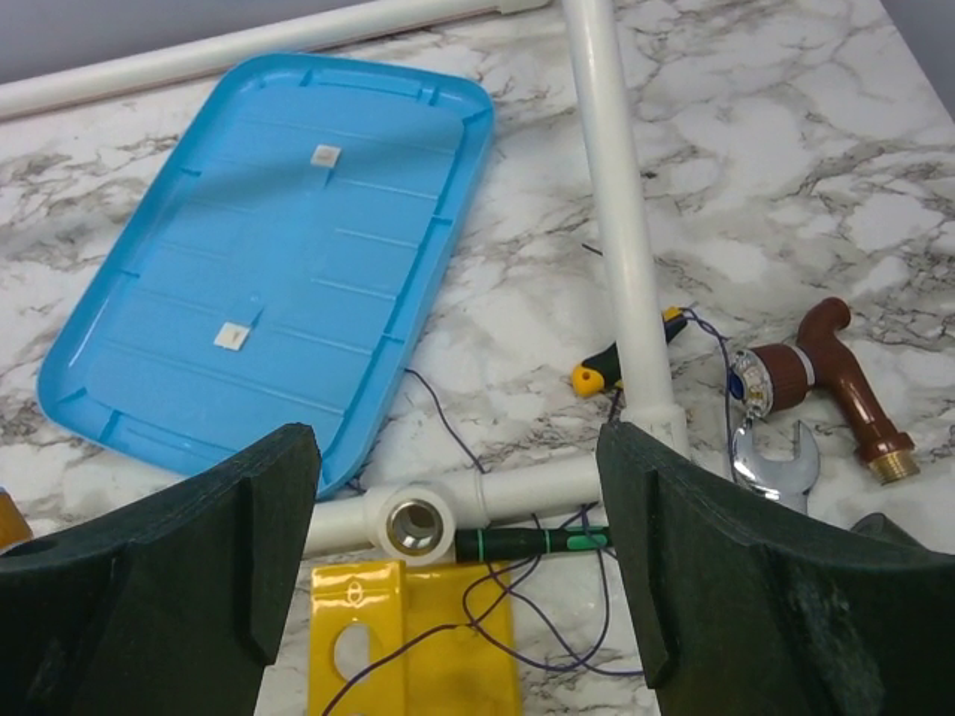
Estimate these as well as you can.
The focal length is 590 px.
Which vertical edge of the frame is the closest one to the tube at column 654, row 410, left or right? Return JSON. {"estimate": "right"}
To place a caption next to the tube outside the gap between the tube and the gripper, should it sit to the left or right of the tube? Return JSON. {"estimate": "right"}
